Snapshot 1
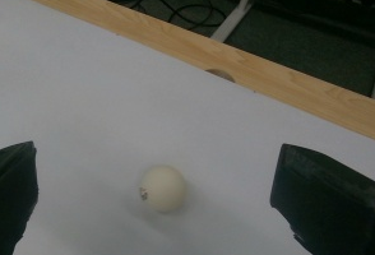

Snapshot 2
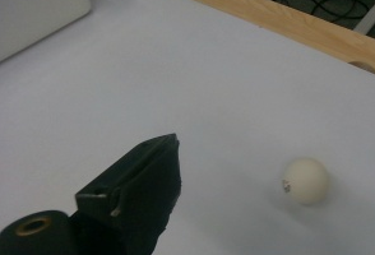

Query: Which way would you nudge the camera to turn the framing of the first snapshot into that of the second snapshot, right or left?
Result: Left
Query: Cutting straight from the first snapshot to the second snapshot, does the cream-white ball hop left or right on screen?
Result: Right
